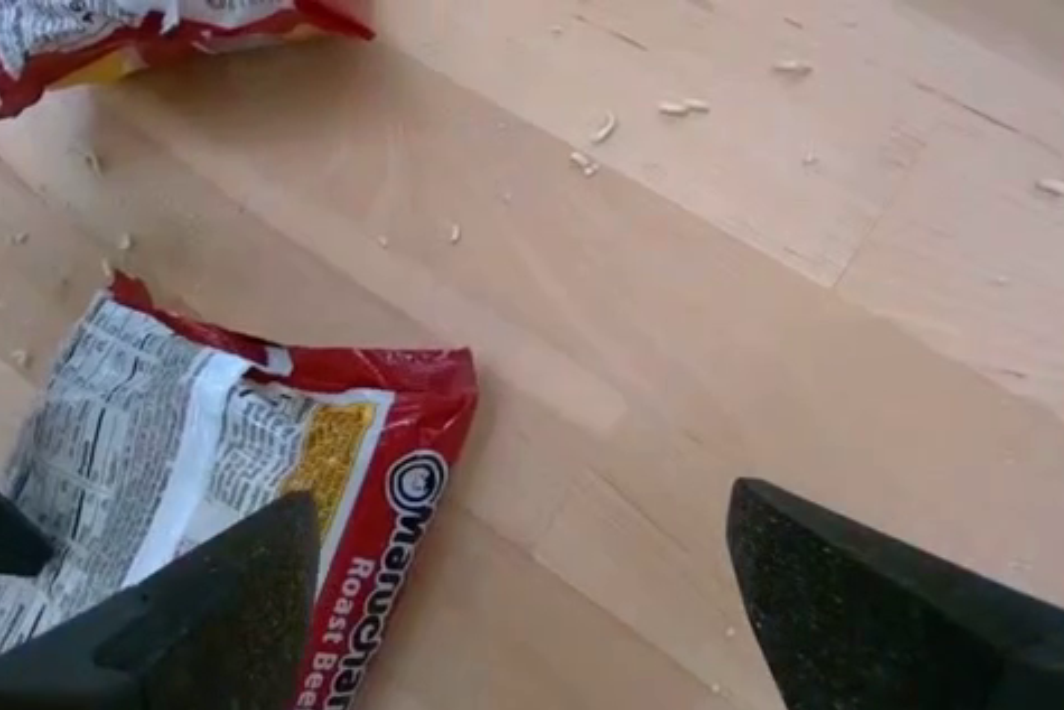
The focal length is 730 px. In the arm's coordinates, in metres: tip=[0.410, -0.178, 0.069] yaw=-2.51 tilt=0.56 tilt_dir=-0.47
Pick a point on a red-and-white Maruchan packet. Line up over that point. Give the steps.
Red-and-white Maruchan packet: at (61, 43)
Going straight down, the gripper lands at: (578, 521)
Gap right in the image ≈ -0.132 m
Gap up in the image ≈ 0.126 m
Image right, in the arm's axes = (cos(yaw), sin(yaw)) = (cos(-2.51), sin(-2.51)) = (-0.807, -0.590)
Image up, in the arm's axes = (-sin(yaw), cos(yaw)) = (0.590, -0.807)
Move = gap right × image right + gap up × image up = -0.132 × (-0.807, -0.590) + 0.126 × (0.590, -0.807) = (0.181, -0.024) m
Goal = tip + move = (0.410, -0.178) + (0.181, -0.024) = (0.591, -0.202) m
Length of the move = √(0.181² + (-0.024)²) = 0.183 m
Lined up before moving (within 0.02 m)? 0.183 ≥ 0.02, so no
